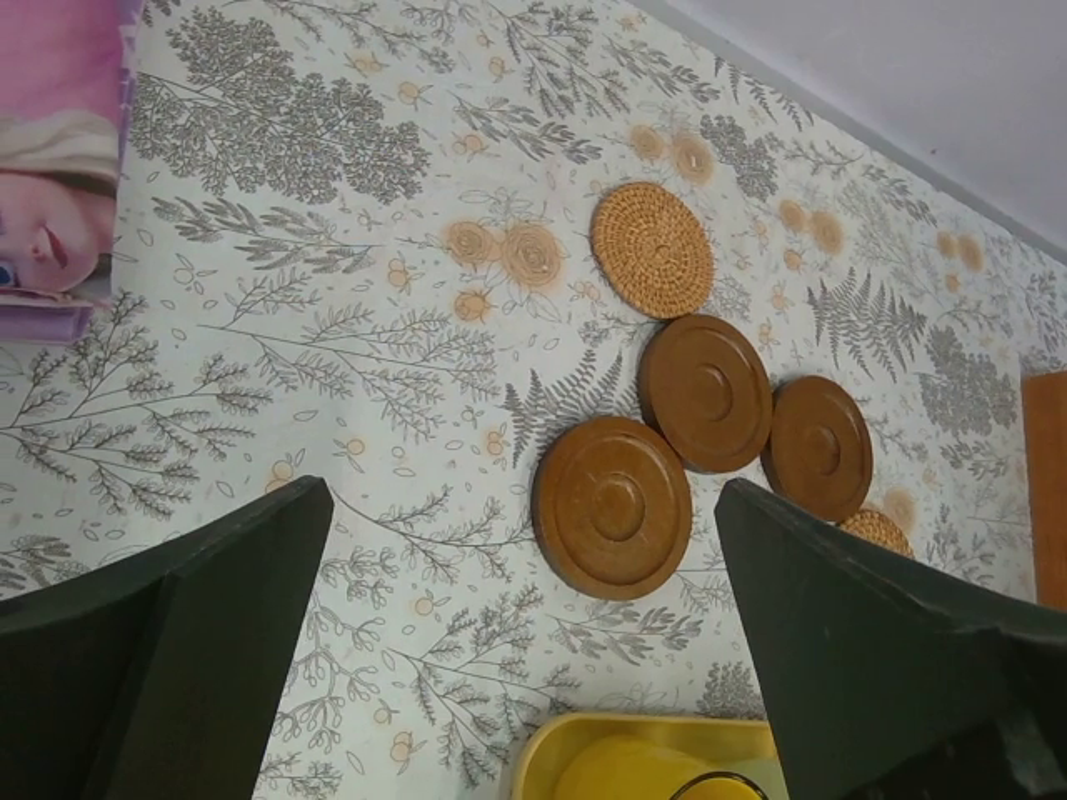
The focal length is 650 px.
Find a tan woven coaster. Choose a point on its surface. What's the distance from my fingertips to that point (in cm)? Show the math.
Where the fingertips would meet: at (521, 490), depth: about 14.9 cm
Tan woven coaster: at (651, 242), depth: about 44.3 cm
Forward = object depth - fingertip depth = 44.3 - 14.9 = 29.4 cm
Right of the fingertips: about 8.1 cm
Down from the fingertips: about -13.2 cm
Total distance = sqrt(forward^2 + right^2 + down^2) = sqrt(29.4^2 + 8.1^2 + (-13.2)^2) = 33.2 cm
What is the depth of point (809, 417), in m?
0.478
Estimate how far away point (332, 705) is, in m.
0.305
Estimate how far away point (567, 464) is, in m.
0.376
